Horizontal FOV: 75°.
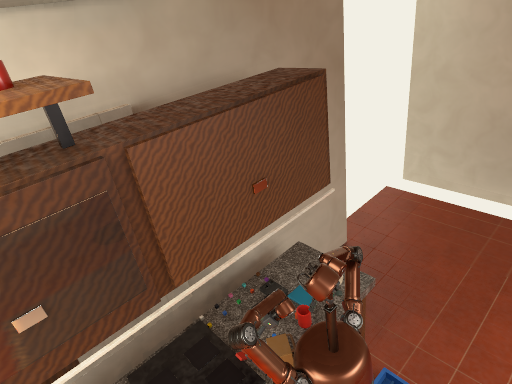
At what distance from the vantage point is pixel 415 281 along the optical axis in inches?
145.89

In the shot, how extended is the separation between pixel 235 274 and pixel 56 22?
2321 mm

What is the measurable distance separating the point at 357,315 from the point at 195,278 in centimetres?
144.8

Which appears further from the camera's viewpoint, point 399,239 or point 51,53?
point 399,239

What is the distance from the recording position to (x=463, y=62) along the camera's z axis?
14.155ft

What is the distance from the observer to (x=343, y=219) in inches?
167.31

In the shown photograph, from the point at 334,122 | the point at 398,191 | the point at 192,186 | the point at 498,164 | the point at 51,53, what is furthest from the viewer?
the point at 398,191

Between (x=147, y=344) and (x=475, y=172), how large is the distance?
4768mm

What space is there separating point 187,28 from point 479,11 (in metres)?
3.752

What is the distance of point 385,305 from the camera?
348.5 centimetres

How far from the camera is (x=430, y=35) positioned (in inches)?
175.49

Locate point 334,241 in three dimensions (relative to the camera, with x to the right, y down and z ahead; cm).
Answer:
(99.7, 62.8, 424.5)

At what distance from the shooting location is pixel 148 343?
2645 mm

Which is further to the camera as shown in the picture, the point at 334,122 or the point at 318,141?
the point at 334,122

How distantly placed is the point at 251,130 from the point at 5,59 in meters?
1.217

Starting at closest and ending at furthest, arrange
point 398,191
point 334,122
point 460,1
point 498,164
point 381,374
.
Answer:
point 381,374, point 334,122, point 460,1, point 498,164, point 398,191

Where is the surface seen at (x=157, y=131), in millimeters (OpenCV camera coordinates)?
(-415, -255, 1410)

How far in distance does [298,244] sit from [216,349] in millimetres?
1219

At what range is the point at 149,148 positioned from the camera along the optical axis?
4.490ft

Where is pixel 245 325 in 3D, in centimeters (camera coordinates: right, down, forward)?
(-4.6, 58.2, 145.8)

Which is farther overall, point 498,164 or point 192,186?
point 498,164

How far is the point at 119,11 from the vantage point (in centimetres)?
186.6

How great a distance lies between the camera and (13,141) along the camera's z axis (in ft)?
5.301
